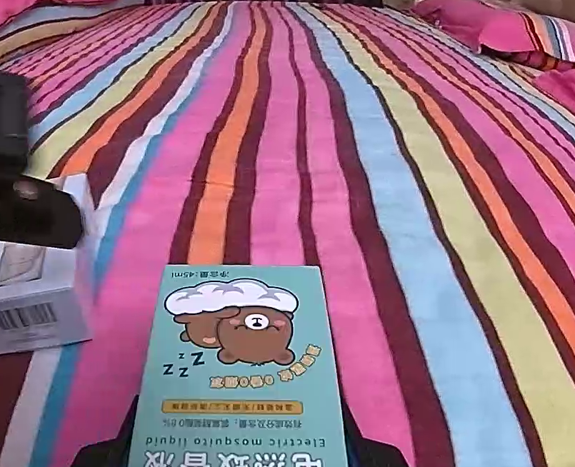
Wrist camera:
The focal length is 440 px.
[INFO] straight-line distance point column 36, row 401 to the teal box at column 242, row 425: 9.8 cm
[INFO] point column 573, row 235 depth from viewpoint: 24.7 cm
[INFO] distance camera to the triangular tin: Not in view
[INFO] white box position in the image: column 35, row 289
